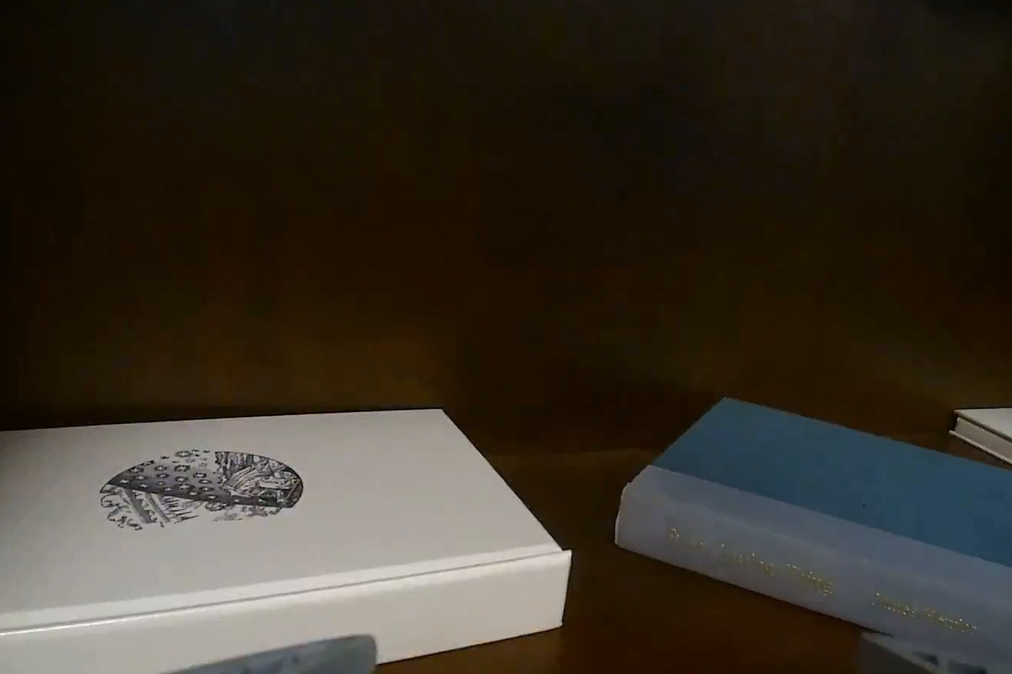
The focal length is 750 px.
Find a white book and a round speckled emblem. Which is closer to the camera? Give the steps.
White book: pixel (29, 571), depth ≈ 21.1 cm
Round speckled emblem: pixel (187, 486), depth ≈ 27.6 cm
Comparison: 21.1 < 27.6
Closer to the camera: white book
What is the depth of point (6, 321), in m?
0.293
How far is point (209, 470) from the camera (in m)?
0.290
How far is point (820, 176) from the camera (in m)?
0.439
